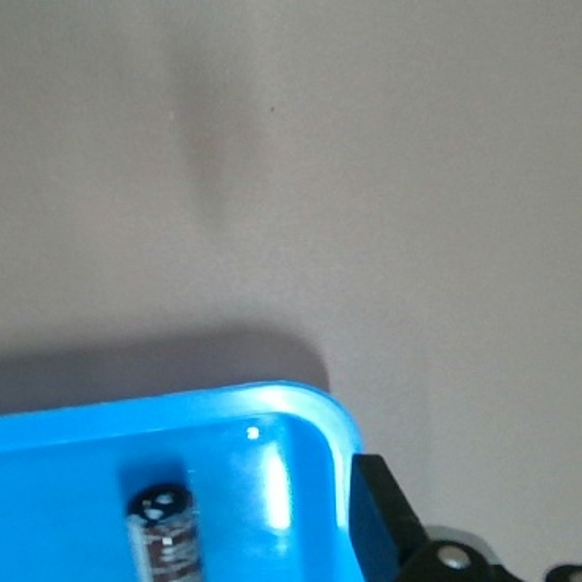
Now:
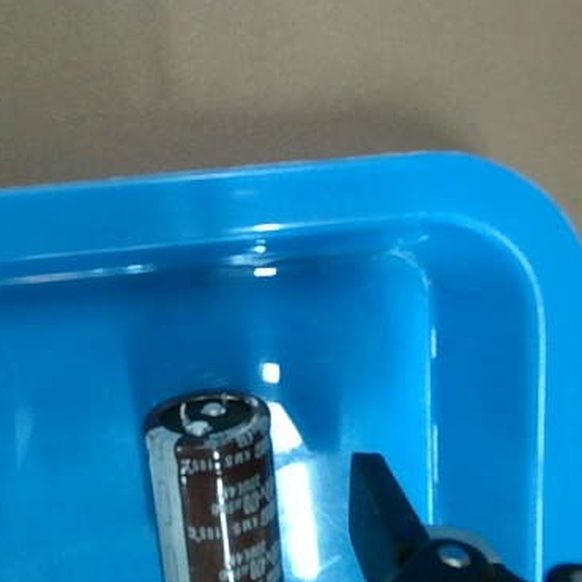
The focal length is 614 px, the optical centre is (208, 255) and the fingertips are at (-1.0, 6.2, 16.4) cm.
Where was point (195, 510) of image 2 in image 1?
[153, 559]
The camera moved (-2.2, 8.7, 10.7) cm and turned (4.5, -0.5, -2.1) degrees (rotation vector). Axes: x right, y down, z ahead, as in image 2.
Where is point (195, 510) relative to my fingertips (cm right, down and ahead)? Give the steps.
In image 1: (153, 559)
Lens distortion: small
Without the rotation = (153, 559) rotated by (-4.5, 0.5, 2.1) degrees = (144, 619)
Disparity in y = 619 - 510 = 109 px
Pixels from centre = 619 - 255 = 364 px
Depth = (focal length * move down - pixels from centre * move ahead) / disparity = (614 * 8.7 - 364 * 10.7) / 109 = (5341.8 - 3894.8) / 109 = 1447 / 109 = 13.3 cm
Right of the camera = (x - centre x) * depth / focal length = (195 - 208) * 13.3 / 614 = -0.3 cm
Down from the camera = (y - centre y) * depth / focal length = (510 - 255) * 13.3 / 614 = 5.5 cm
Offset = (right, down, depth) - fingertips = (-0.3, 5.5, 13.3) - (-1.0, 6.2, 16.4) = (0.7, -0.7, -3.1) cm
Would the fingertips close on that exact spot? maybe
